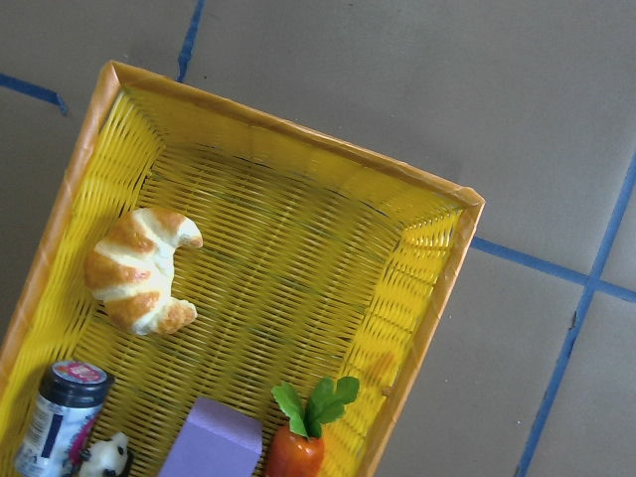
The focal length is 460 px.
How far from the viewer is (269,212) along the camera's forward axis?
0.38 metres

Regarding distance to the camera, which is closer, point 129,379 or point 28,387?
point 28,387

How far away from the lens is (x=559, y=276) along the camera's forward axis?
1.336ft

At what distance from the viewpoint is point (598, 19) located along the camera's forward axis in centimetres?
39.8

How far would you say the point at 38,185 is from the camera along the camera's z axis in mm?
380

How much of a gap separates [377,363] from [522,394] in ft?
0.49

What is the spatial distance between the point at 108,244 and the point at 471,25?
1.132 feet

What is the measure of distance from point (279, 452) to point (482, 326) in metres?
0.20

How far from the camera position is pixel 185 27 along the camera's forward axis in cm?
38.0

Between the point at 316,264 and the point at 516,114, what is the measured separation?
0.710ft

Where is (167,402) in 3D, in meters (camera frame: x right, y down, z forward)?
(-0.128, 0.140, 0.387)

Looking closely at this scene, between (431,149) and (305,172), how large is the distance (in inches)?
4.43

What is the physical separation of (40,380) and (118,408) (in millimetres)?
65

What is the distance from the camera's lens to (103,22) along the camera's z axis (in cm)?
37.6

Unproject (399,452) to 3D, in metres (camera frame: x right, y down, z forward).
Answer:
(0.071, 0.191, 0.407)

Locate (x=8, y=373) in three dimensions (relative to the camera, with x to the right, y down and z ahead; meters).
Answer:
(-0.217, 0.095, 0.320)

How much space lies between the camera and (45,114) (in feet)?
1.24

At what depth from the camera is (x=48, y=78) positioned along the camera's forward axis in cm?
37.6

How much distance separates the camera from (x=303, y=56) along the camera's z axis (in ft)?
1.27

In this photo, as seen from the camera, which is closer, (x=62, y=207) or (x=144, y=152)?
(x=62, y=207)

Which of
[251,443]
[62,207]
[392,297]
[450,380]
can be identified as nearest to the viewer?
[62,207]

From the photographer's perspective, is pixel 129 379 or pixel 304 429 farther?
pixel 129 379

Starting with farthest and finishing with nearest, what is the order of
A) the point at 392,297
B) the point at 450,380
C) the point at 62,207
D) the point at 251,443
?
1. the point at 450,380
2. the point at 392,297
3. the point at 251,443
4. the point at 62,207
